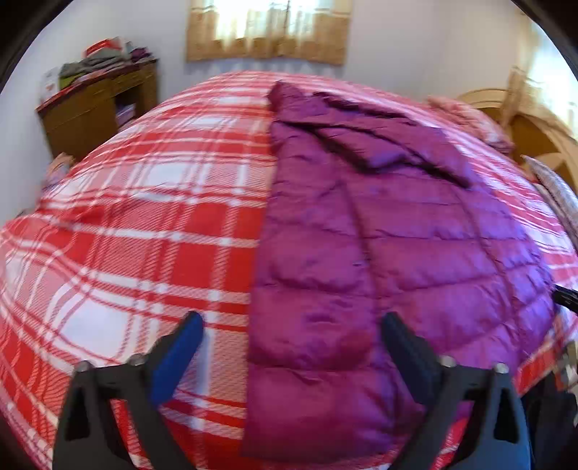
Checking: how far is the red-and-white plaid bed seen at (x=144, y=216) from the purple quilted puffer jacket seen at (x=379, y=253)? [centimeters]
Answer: 19.0cm
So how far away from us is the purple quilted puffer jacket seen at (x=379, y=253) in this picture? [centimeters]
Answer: 14.6cm
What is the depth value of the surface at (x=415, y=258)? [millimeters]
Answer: 144mm
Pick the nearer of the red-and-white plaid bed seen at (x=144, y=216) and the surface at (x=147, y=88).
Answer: the red-and-white plaid bed seen at (x=144, y=216)
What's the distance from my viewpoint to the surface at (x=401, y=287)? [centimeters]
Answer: 13.2cm
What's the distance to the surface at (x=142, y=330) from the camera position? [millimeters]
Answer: 112mm
